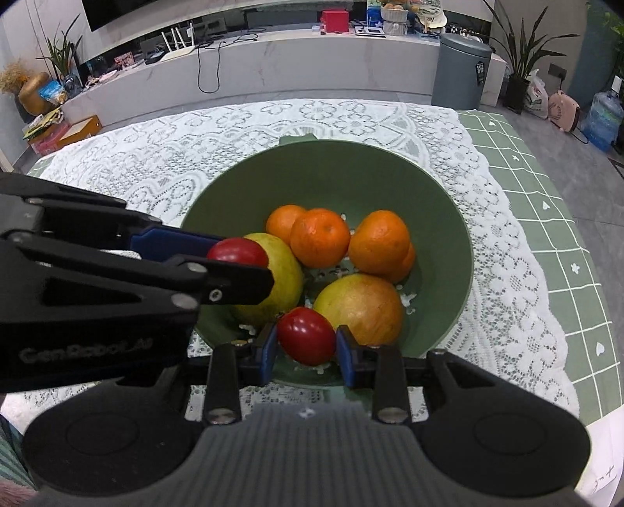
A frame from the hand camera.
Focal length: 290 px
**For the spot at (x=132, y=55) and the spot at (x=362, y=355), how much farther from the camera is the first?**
roughly 1201 millimeters

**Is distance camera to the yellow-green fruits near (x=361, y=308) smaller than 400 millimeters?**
yes

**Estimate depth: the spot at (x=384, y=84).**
roughly 1279 millimeters

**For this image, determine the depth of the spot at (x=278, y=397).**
roughly 200 millimeters

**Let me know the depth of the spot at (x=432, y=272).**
roughly 206 millimeters

